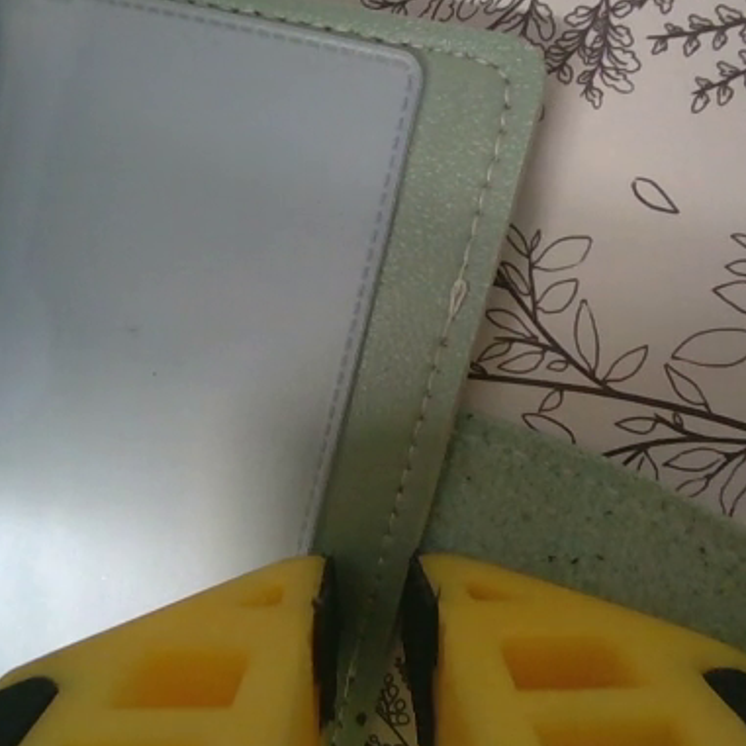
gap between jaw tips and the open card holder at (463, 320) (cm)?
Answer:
3.5
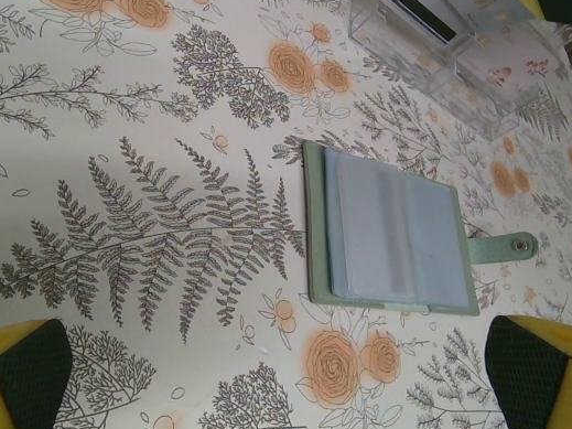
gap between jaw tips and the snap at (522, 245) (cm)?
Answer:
30.9
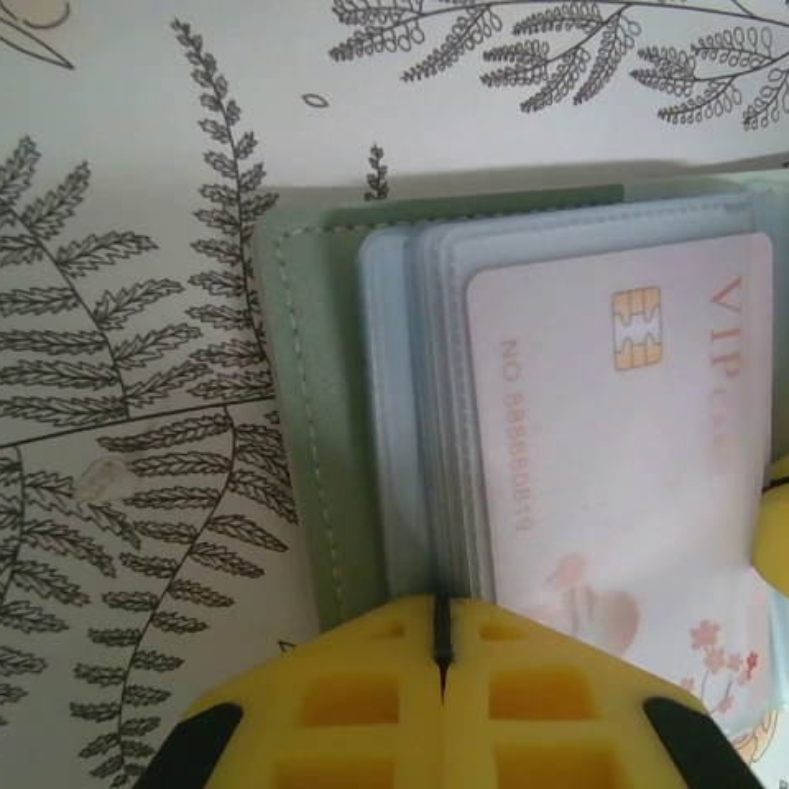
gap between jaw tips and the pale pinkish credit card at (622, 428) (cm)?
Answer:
4.0
